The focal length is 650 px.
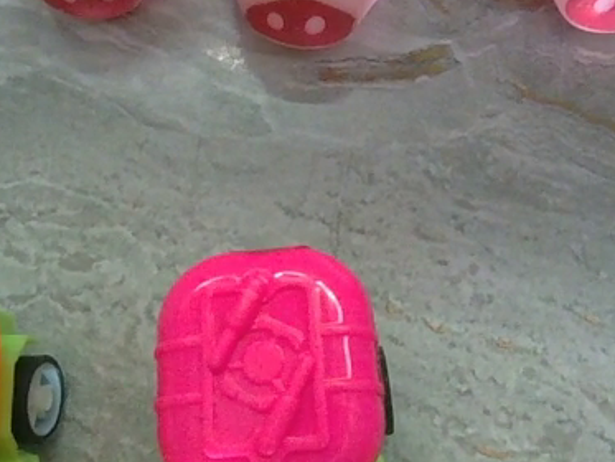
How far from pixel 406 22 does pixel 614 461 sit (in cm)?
8.1

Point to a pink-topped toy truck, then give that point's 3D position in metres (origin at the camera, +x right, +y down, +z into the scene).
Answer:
[262, 383], at (-0.005, 0.016, 0.067)

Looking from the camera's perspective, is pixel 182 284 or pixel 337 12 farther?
pixel 337 12

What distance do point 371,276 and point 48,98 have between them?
0.065m

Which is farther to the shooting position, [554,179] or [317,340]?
[554,179]

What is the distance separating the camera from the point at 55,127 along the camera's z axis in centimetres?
11.3

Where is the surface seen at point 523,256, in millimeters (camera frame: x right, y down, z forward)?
(35, 4, 104)

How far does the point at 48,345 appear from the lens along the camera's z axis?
0.102m

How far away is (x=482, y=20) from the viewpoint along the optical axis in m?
0.117

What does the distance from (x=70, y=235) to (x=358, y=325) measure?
60 millimetres

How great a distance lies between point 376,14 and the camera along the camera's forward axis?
118 millimetres

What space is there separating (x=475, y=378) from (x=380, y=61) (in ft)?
0.186

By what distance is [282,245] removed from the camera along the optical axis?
0.348 ft

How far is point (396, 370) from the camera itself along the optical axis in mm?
100

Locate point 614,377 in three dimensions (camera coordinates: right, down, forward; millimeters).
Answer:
(48, 23, 98)

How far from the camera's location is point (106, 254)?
106 mm

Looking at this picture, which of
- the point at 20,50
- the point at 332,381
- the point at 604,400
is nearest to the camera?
the point at 332,381

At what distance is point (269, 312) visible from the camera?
0.070 metres
